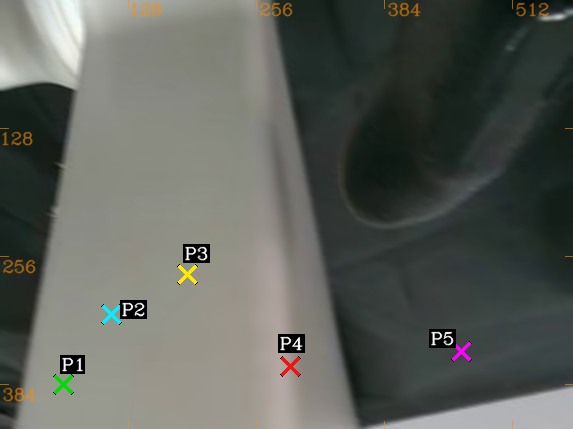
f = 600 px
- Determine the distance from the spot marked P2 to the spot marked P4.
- 25 millimetres.
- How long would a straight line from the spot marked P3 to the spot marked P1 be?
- 22 millimetres.
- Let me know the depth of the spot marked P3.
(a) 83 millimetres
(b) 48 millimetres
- (a) 83 millimetres
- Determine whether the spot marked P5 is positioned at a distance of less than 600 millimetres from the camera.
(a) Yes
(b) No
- (a) Yes
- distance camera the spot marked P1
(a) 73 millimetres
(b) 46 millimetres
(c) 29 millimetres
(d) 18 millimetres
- (a) 73 millimetres
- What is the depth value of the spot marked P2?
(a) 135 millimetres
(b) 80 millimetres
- (b) 80 millimetres
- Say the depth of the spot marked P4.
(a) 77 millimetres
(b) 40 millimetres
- (a) 77 millimetres
